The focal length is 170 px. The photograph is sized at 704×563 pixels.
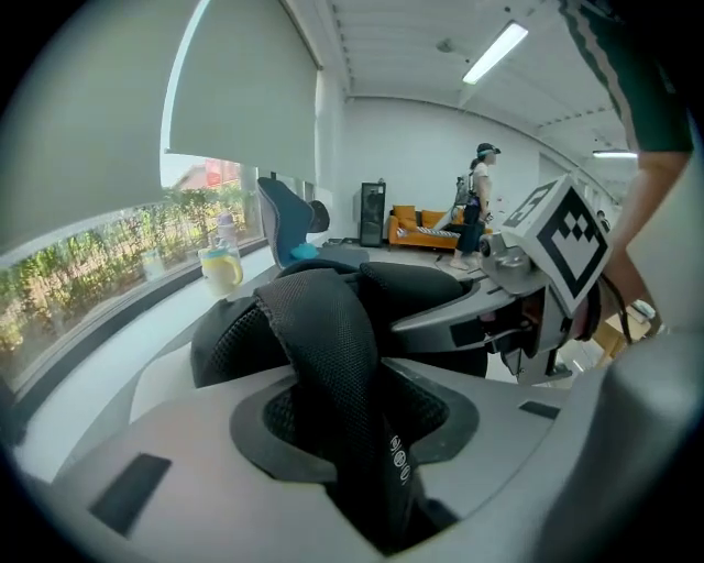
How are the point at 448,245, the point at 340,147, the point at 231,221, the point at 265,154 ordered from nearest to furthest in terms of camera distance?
the point at 231,221 → the point at 265,154 → the point at 340,147 → the point at 448,245

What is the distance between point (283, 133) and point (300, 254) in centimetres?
119.4

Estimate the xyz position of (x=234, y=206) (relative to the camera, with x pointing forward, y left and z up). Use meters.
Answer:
(0.992, 0.838, 0.515)

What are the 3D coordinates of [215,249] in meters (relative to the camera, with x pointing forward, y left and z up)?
(0.532, 0.530, 0.112)

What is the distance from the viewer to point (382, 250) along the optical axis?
3.01 meters

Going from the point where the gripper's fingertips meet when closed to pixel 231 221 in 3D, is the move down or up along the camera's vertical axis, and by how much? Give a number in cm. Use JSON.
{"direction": "up", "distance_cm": 35.1}

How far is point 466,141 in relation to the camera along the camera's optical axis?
243.8 centimetres

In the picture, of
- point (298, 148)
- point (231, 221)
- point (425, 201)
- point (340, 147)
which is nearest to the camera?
point (231, 221)

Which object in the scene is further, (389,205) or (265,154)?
(389,205)

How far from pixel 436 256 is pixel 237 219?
112.69 inches

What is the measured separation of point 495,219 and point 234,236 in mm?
4462

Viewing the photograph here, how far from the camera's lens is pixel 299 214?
94.4 centimetres

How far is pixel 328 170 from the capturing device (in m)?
2.04

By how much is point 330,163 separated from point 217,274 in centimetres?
214.0

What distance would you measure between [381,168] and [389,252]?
1709mm

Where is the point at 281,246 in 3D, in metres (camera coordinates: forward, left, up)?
(0.745, 0.337, 0.148)

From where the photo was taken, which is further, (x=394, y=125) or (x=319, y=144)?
(x=394, y=125)

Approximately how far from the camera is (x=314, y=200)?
79.14 inches

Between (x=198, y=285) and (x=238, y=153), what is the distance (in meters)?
0.77

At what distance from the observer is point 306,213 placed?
100.5 centimetres

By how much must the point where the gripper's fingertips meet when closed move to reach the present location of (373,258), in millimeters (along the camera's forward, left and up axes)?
(2422, -317, 349)

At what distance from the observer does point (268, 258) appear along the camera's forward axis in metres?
0.99

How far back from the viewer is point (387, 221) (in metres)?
3.22

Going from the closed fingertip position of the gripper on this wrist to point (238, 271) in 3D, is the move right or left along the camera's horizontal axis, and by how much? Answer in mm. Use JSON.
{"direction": "left", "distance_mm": 456}

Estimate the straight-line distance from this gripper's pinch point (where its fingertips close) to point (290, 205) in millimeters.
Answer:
969

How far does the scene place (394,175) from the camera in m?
2.95

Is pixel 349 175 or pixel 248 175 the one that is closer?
pixel 248 175
